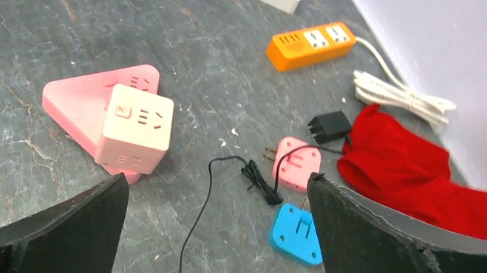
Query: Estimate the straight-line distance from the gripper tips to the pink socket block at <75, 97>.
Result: approx. 250 mm
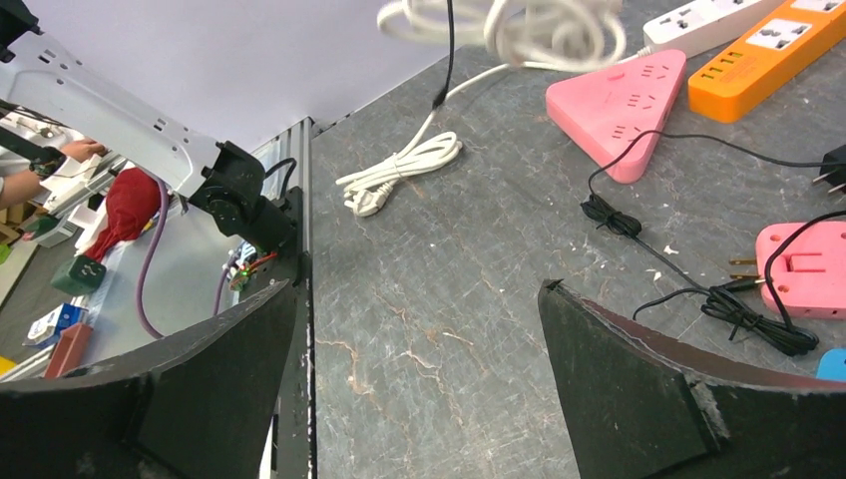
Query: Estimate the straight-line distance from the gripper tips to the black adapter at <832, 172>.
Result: approx. 340 mm
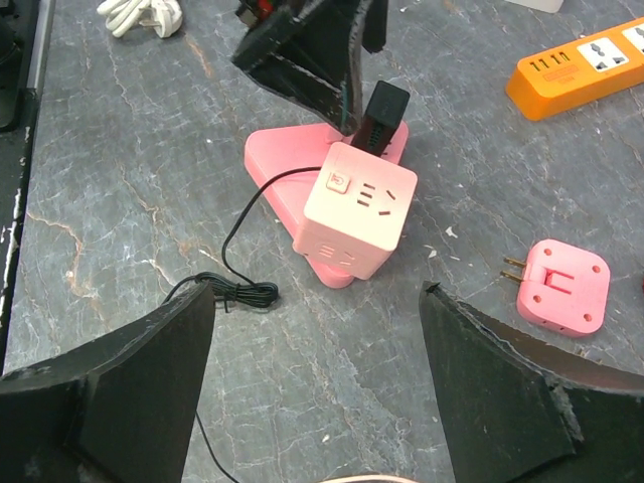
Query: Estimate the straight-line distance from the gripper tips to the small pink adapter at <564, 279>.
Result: approx. 246 mm
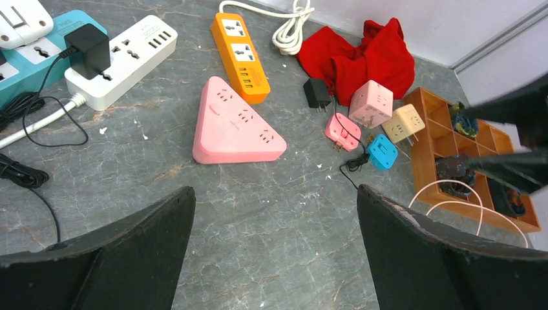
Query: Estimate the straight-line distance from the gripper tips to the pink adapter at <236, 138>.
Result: approx. 231 mm
